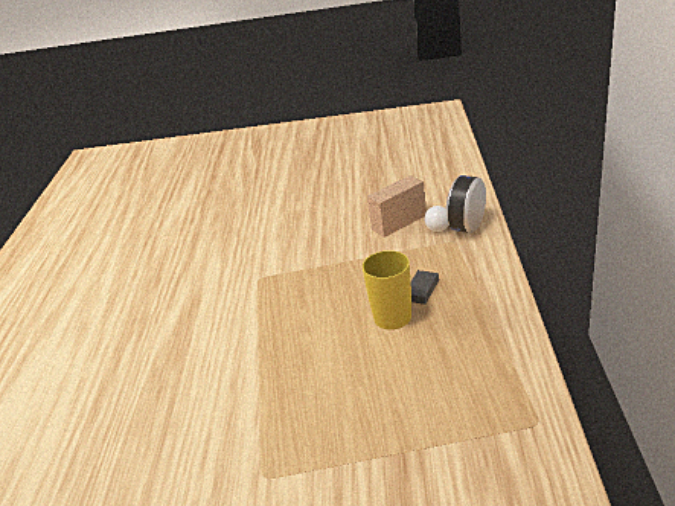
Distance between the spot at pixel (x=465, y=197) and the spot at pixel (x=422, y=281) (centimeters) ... 14.8
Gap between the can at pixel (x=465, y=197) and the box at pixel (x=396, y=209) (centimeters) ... 5.8
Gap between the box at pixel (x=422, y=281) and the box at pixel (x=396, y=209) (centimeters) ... 12.2
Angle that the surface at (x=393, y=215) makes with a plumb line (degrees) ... 0
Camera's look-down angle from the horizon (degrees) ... 34
